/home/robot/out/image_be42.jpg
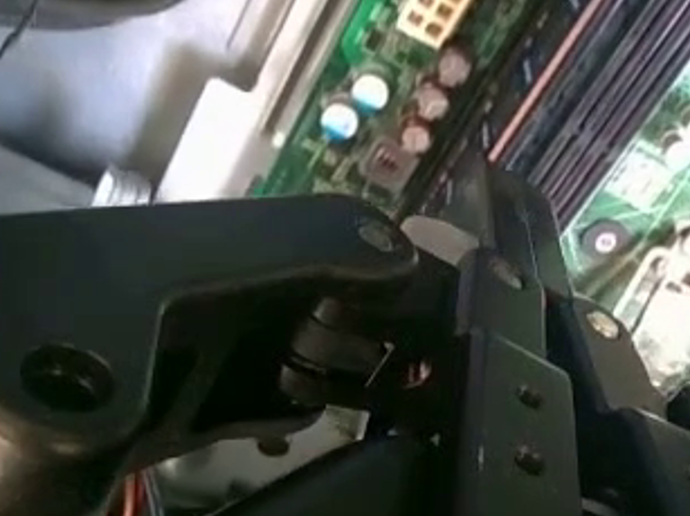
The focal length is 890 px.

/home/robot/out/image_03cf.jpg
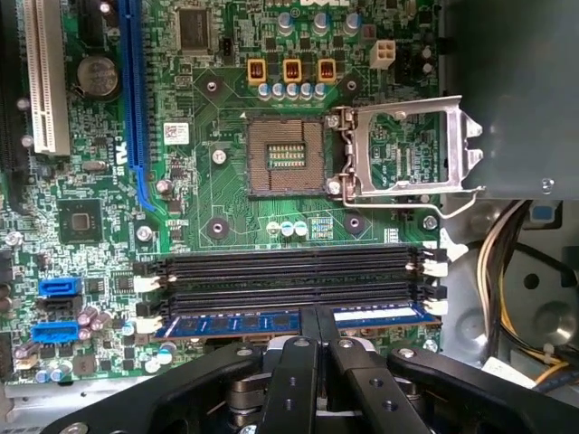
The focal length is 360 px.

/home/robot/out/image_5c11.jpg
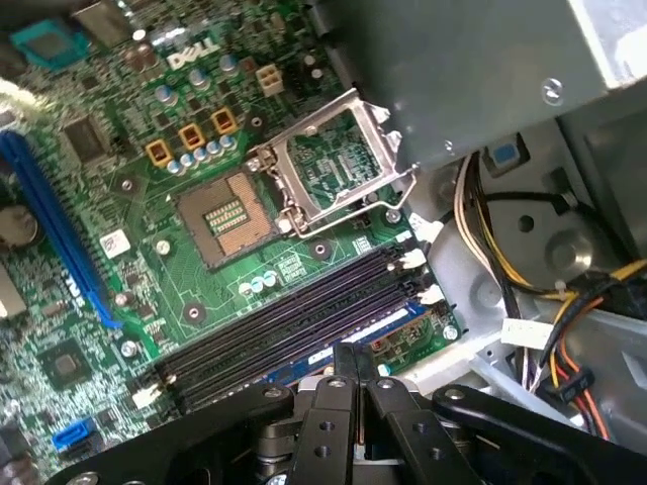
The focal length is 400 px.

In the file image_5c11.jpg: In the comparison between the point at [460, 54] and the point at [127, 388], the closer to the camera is the point at [460, 54].
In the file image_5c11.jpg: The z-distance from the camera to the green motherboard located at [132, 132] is 206 mm.
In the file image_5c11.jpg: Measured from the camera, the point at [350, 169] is 215 mm away.
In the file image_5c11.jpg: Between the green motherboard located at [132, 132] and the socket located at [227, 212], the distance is 64 mm.
